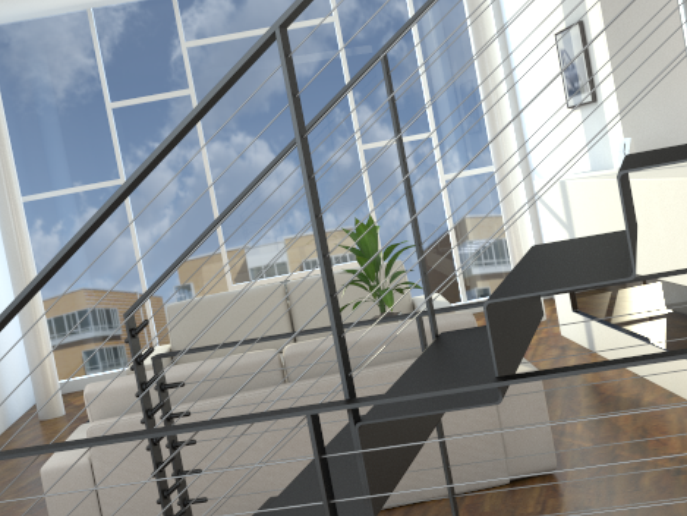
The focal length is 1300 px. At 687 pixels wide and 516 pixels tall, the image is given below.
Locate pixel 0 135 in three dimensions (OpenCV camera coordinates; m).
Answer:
(-1.93, -0.69, 7.40)

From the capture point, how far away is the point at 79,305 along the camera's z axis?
852 cm

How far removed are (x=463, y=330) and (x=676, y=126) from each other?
3449 millimetres

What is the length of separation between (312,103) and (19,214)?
2103mm

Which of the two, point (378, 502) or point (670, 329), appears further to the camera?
point (670, 329)

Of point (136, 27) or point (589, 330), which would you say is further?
point (136, 27)

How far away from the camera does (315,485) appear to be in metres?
2.48

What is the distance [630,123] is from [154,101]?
138 inches

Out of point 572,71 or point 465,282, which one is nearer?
point 572,71

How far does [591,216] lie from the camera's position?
5.79 m

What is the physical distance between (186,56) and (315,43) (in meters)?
0.84

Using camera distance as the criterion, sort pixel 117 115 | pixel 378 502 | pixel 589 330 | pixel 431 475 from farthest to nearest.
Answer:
pixel 117 115 → pixel 589 330 → pixel 431 475 → pixel 378 502

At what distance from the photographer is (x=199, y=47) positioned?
8.46 m

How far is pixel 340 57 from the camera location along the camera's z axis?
8516 millimetres

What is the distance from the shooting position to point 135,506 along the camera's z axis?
13.4 ft

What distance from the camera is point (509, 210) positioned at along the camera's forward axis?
24.8ft

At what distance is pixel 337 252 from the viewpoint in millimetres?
8586

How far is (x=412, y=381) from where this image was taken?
2.44 meters

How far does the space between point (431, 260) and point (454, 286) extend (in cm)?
24

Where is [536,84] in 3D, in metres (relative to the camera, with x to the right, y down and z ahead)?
(1.17, -1.05, 7.83)

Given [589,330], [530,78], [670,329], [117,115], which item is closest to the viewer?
[670,329]

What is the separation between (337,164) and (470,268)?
3.70ft

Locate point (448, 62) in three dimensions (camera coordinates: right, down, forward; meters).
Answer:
(0.70, -1.29, 8.55)
